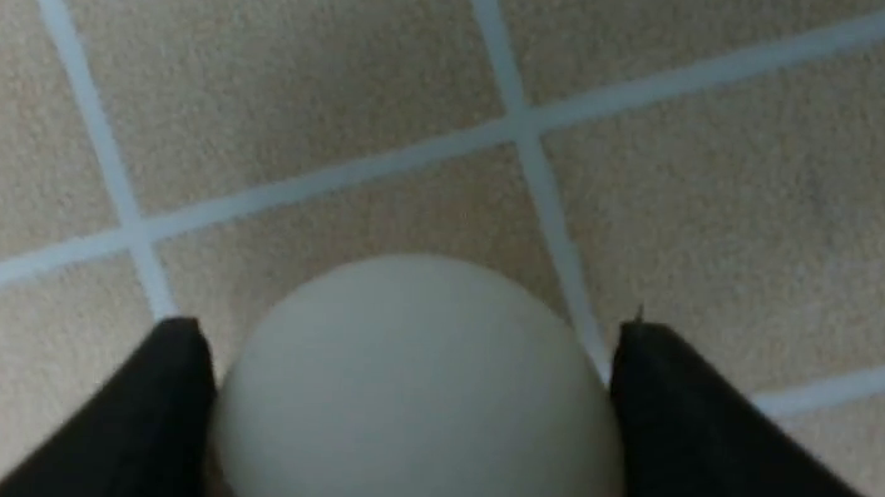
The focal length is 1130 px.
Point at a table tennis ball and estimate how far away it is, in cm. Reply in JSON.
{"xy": [419, 446], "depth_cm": 9.2}
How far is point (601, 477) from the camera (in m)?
0.100
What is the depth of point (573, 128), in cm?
12.6
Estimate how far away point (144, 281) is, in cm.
13.4
